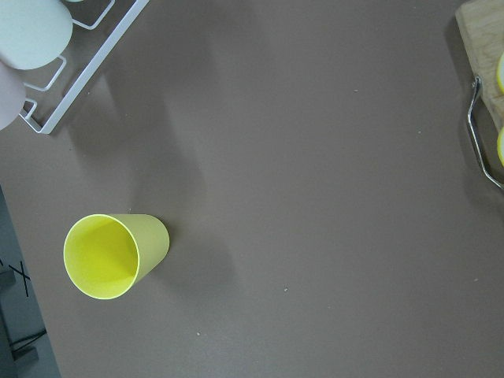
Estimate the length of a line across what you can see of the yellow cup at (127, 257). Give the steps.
Real size ≈ 9.5 cm
Opposite edges: (63, 257), (164, 257)
Apparent size = 164 - 63 = 101 px
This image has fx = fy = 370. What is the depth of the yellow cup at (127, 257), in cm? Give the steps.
Depth = focal length × real size / apparent size = 370 × 9.5 / 101 = 34.8 cm
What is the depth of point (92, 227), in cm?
35.7
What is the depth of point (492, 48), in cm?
30.5
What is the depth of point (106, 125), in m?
0.407
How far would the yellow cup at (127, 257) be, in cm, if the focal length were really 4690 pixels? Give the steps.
Depth = focal length × real size / apparent size = 4690 × 9.5 / 101 = 441.1 cm
